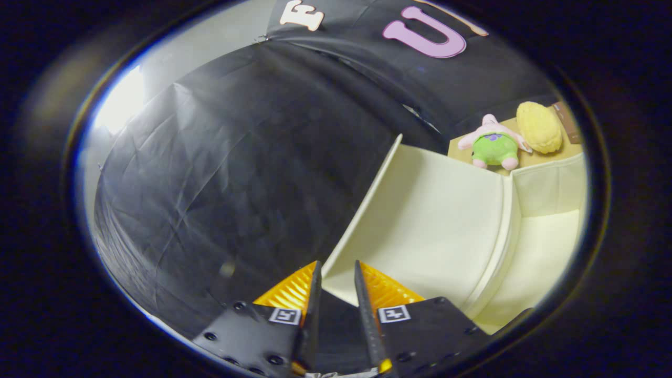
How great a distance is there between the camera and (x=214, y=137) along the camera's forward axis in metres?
0.43

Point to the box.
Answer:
(546, 183)

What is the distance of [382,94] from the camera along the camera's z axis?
0.65 m

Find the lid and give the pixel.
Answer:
(419, 220)

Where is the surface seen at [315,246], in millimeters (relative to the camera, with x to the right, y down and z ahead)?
(-69, 165, 464)

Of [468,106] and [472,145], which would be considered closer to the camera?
[472,145]

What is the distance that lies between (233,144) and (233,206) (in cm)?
22.5

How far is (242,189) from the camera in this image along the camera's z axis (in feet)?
1.43

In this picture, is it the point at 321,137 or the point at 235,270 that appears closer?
the point at 235,270

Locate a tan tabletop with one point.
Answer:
[541,157]

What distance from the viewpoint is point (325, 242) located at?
47.5 cm

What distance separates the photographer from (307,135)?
52.3 centimetres

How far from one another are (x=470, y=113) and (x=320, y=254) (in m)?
0.92

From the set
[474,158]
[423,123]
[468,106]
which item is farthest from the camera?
[423,123]

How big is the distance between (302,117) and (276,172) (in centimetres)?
24.5

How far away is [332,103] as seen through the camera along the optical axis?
1.855 ft

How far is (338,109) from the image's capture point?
568 millimetres

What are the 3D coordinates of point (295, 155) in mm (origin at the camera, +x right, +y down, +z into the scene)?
(-135, -139, 500)

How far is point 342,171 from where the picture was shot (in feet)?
1.77

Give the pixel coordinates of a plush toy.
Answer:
(493, 144)

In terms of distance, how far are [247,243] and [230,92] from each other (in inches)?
25.61
